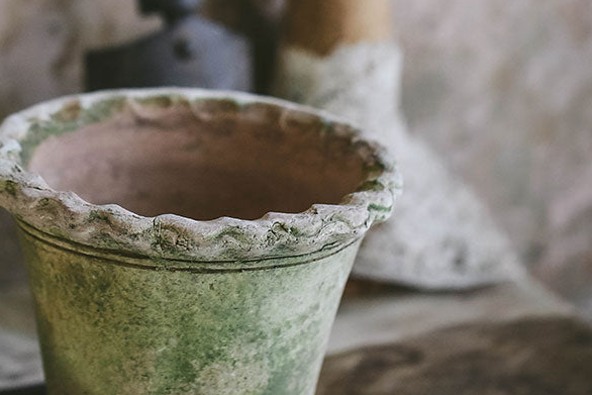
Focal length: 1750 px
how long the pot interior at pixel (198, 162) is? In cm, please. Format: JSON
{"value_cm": 13.9}

